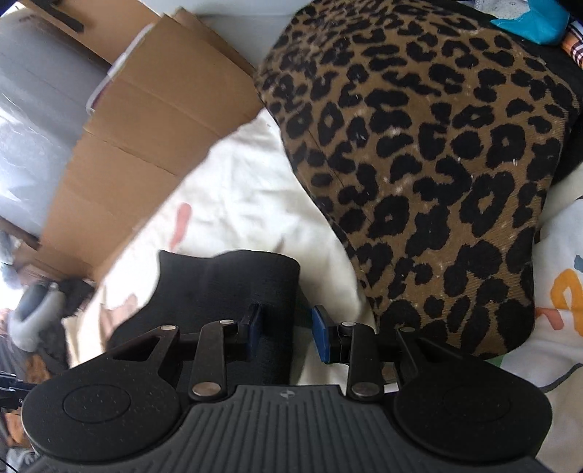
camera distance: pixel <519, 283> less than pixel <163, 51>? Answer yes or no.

yes

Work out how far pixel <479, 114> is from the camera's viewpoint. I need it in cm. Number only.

10.9

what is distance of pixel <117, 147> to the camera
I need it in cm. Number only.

36.5

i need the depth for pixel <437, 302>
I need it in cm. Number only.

12.0

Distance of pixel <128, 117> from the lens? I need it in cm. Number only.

32.0

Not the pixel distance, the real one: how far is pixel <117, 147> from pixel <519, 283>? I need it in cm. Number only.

50.7

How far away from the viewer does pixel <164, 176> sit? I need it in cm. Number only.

44.8

